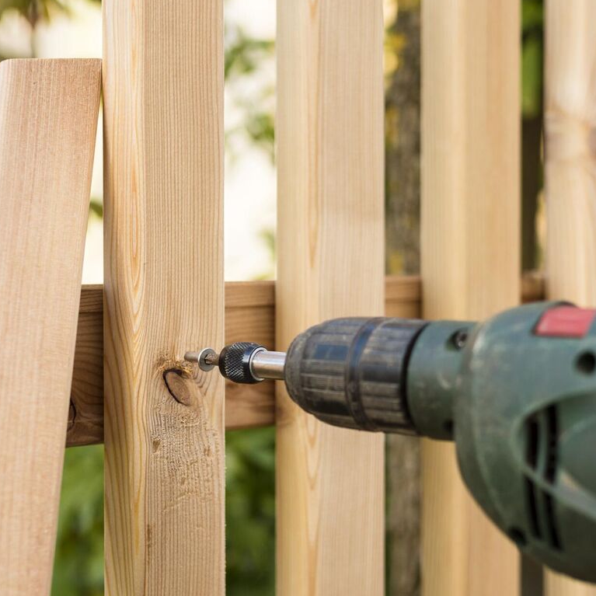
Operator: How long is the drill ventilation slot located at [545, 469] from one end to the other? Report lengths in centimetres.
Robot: 4.5
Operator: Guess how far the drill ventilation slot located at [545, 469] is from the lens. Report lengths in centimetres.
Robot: 50.5
